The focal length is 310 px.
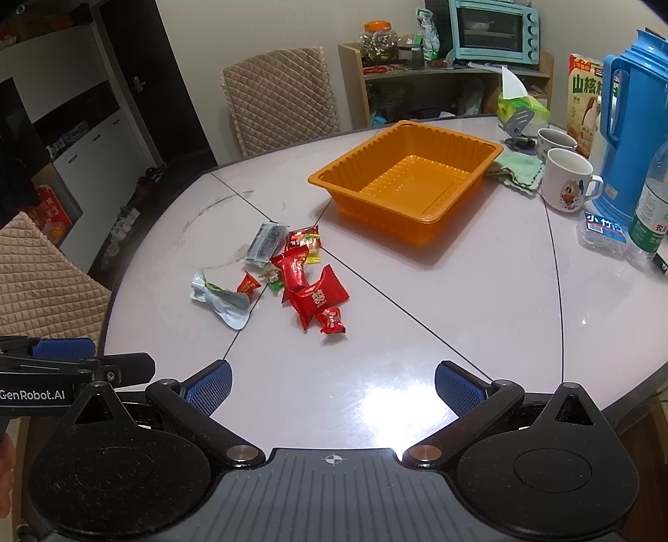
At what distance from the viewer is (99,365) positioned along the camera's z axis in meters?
0.127

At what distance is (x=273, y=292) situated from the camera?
0.408 m

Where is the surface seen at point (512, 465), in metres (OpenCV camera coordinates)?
(0.036, 0.035, 0.047)

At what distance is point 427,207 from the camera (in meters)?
0.459

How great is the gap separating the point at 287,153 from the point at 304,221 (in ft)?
0.945

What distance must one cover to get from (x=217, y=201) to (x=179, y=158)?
287.8 cm

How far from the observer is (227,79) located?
0.999 metres

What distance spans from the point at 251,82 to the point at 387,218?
1040mm

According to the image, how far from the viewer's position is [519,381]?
27.0 centimetres

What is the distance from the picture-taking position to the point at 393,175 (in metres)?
0.536

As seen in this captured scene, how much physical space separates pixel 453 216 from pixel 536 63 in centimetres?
124.4

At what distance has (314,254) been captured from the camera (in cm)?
42.7

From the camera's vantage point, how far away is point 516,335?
303 millimetres

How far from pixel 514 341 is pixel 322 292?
0.226 m

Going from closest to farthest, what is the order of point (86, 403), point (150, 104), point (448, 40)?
point (86, 403) < point (448, 40) < point (150, 104)

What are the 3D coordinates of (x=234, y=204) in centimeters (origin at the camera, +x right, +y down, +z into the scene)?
(-19.2, -16.3, 57.4)

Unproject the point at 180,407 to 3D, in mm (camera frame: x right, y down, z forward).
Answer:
(-41, 32, 72)

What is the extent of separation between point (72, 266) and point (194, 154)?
2468mm

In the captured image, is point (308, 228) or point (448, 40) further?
point (448, 40)

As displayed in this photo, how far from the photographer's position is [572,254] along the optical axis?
1.153 feet

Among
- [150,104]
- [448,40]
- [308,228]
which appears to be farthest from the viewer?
[150,104]

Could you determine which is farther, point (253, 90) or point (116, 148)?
point (116, 148)

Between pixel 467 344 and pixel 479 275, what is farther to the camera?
pixel 479 275
